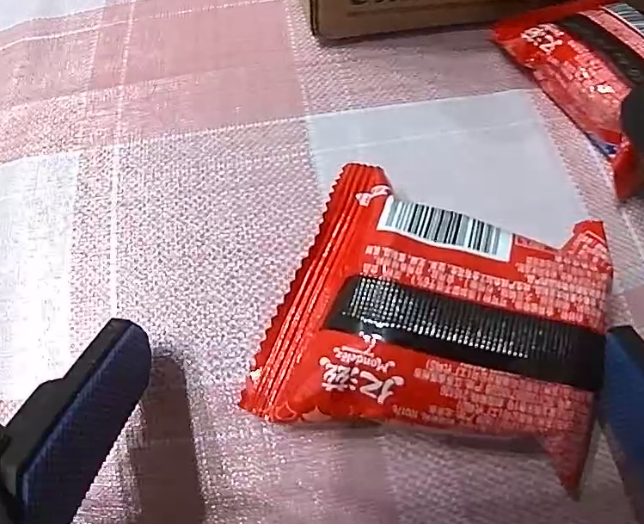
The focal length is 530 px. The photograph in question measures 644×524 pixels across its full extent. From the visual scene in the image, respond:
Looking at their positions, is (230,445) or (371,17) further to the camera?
(371,17)

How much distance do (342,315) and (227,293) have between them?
0.043m

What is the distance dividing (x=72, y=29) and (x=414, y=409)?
0.731ft

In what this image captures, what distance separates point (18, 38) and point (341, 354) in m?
0.224

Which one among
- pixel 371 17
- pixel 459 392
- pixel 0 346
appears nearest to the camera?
pixel 459 392

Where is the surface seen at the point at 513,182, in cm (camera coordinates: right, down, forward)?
(6.5, -2.6, 17.2)

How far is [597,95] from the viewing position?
162 mm

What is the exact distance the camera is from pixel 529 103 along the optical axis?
0.186 metres

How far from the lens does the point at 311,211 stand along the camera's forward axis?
169 mm

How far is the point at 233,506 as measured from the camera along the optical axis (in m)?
0.130

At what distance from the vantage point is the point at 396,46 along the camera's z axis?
0.648 feet

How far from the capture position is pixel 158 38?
210mm

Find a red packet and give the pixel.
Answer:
(437, 330)

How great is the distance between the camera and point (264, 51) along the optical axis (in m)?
0.204

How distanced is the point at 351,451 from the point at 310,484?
0.56 inches

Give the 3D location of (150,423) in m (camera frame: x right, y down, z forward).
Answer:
(-0.048, 0.046, 0.139)

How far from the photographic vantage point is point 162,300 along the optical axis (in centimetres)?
15.8

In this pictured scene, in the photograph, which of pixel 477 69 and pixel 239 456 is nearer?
pixel 239 456
